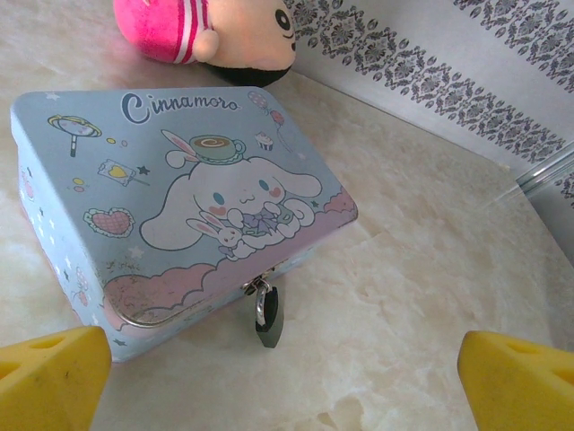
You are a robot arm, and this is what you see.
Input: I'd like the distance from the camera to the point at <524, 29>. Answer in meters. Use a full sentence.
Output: From the lens, the point at <524, 29> is about 0.496 meters away.
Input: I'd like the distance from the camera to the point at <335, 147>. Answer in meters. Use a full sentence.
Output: From the lens, the point at <335, 147> is about 0.431 meters away.
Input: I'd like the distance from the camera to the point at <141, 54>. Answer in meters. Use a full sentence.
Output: From the lens, the point at <141, 54> is about 0.342 meters away.
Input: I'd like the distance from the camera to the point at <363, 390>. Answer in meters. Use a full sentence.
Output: From the lens, the point at <363, 390> is about 0.258 meters away.
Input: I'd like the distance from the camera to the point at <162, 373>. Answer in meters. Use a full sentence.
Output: From the lens, the point at <162, 373> is about 0.196 meters away.
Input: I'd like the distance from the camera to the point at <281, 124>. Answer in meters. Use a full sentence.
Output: From the lens, the point at <281, 124> is about 0.259 meters away.
